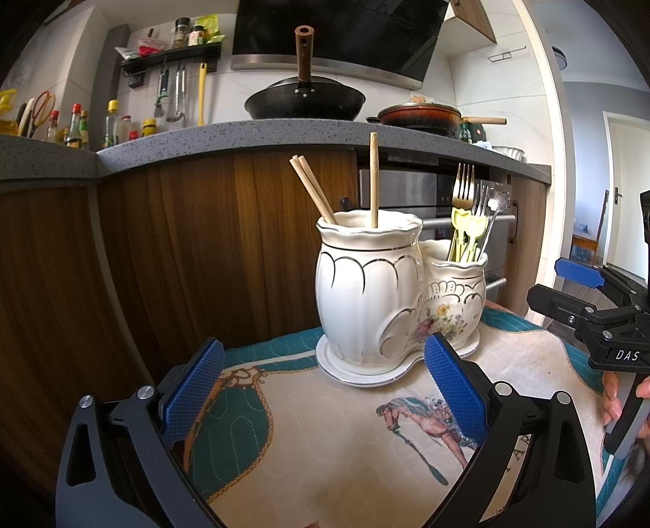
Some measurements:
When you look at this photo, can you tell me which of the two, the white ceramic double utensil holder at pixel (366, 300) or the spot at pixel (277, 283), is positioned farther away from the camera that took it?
The more distant is the spot at pixel (277, 283).
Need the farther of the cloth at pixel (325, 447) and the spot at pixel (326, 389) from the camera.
the spot at pixel (326, 389)
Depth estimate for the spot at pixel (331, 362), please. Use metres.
Roughly 0.229 m from the viewpoint.
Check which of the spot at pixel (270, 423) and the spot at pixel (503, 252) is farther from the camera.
That would be the spot at pixel (503, 252).
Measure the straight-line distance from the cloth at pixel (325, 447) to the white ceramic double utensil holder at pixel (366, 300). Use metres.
About 0.121 m.
